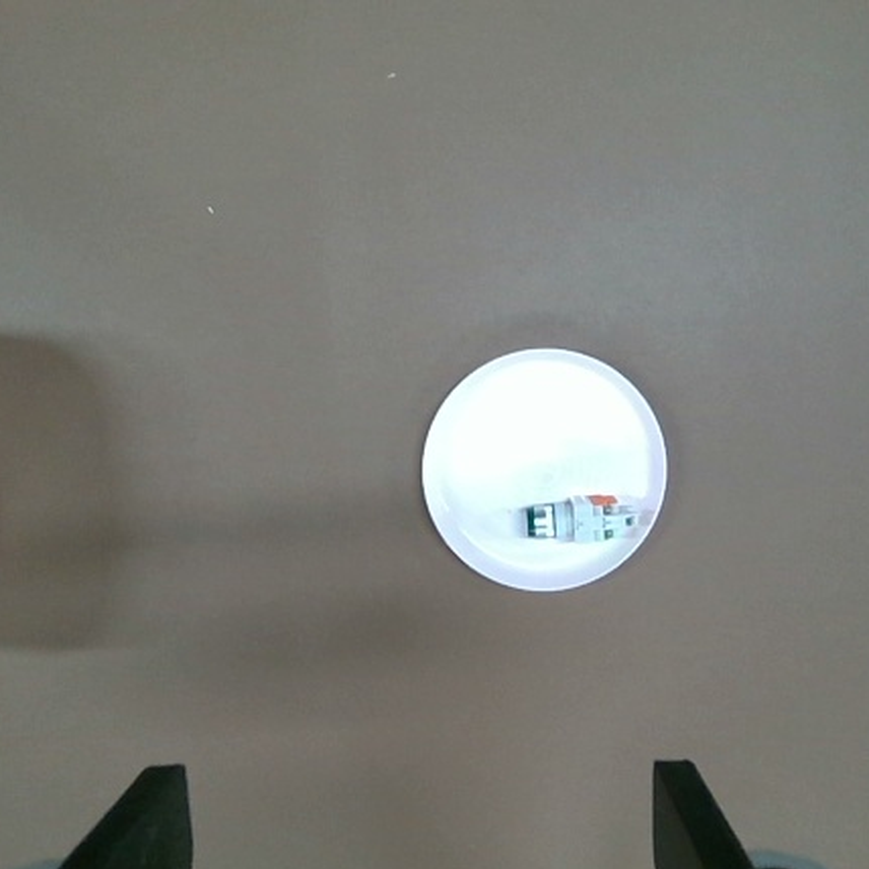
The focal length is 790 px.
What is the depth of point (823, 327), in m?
0.593
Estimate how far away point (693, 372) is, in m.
0.600
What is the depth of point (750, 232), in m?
0.585
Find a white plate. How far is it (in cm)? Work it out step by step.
Location: (543, 425)
Edges: (423, 470), (664, 470)
Apparent size = 664 - 423 = 241 px
True size ≈ 18.5 cm
Distance from the camera = focal length · true size / apparent size = 790 · 18.5 / 241 = 60.6 cm
